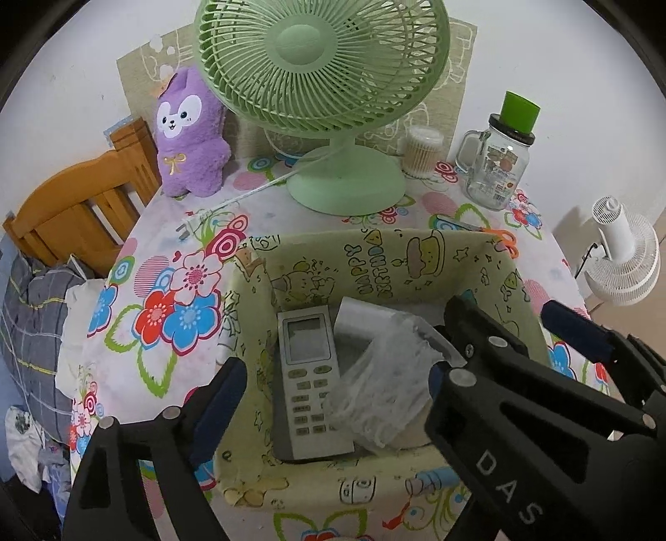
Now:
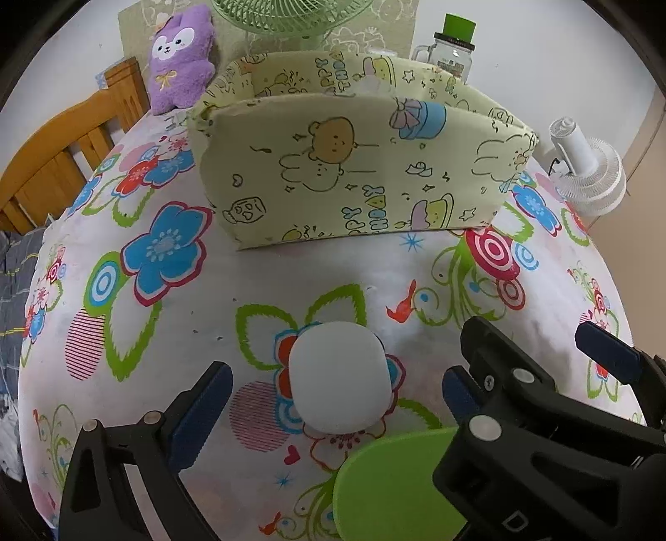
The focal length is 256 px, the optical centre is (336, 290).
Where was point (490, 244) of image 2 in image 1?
hidden
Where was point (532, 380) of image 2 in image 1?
on the gripper
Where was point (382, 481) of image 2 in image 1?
out of view
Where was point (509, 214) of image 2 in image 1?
hidden
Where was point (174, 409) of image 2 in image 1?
on the gripper
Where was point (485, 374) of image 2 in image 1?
on the gripper
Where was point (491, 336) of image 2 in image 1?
on the gripper
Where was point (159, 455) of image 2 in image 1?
on the gripper
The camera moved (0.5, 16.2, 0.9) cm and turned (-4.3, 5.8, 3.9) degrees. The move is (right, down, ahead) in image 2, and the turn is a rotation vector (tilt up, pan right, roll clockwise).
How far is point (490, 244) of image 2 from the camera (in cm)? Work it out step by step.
Match in image 1: hidden, so can't triangulate
Depth ≈ 18.1 cm
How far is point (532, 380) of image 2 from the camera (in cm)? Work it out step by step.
Match in image 1: it moves with the camera, so can't triangulate
Depth ≈ 5.1 cm
